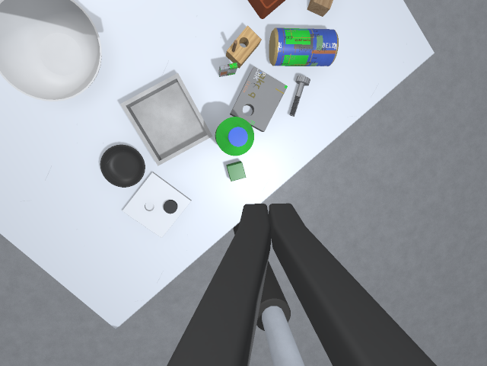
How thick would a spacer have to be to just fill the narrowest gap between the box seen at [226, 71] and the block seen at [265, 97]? 26 millimeters
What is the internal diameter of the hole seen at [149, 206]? 20 millimeters
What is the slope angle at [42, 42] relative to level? 2 deg
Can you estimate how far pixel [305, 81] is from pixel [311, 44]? 69 millimeters
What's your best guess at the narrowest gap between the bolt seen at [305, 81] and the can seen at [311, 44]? 17 millimeters
